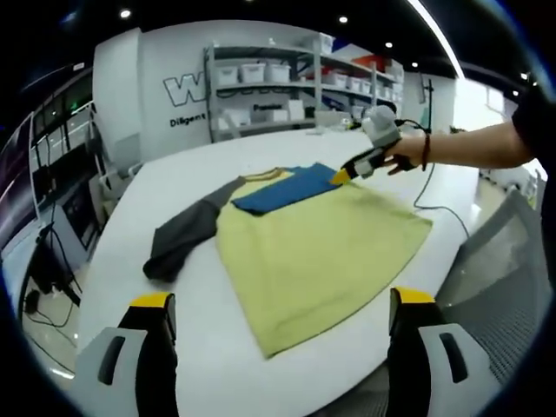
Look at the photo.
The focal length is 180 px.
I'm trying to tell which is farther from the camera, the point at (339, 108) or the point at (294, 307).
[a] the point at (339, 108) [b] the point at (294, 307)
a
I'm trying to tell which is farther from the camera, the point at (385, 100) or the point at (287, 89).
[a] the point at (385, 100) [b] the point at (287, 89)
a
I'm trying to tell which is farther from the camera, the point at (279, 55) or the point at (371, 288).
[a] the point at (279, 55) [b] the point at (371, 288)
a
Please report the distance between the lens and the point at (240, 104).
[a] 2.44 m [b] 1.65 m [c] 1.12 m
a
